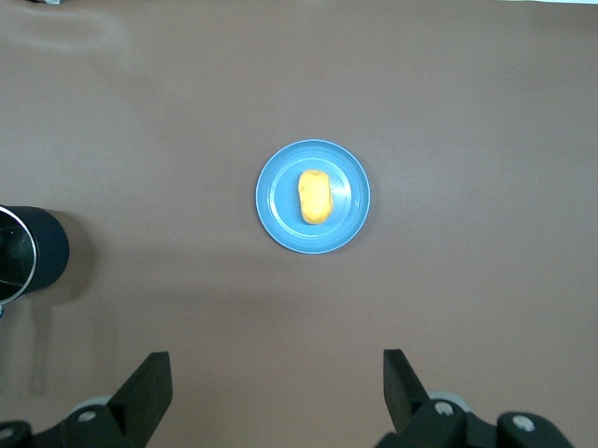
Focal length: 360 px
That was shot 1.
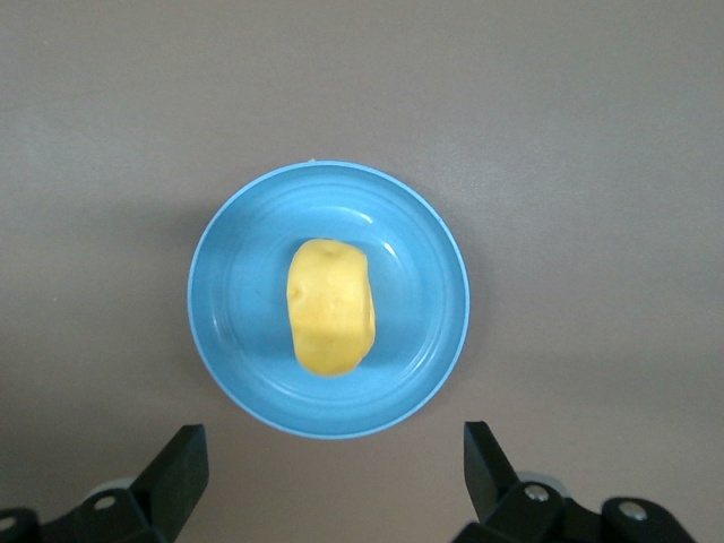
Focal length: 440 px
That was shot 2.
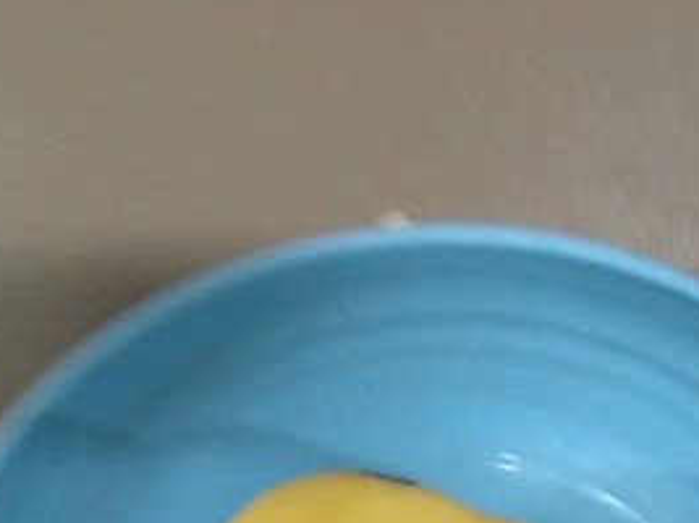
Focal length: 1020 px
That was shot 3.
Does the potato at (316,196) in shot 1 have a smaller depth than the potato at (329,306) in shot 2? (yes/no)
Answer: No.
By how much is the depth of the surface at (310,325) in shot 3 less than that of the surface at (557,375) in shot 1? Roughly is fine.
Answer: 18 in.
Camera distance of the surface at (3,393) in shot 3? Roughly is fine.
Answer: 8 in.
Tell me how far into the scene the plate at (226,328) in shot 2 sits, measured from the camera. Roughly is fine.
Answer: 13 in.
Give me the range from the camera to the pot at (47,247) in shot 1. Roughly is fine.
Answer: 24 in.
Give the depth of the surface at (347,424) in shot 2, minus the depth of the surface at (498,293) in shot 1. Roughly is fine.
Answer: -12 in.
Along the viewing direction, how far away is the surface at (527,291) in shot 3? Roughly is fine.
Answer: 7 in.
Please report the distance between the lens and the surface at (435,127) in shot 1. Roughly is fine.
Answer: 25 in.
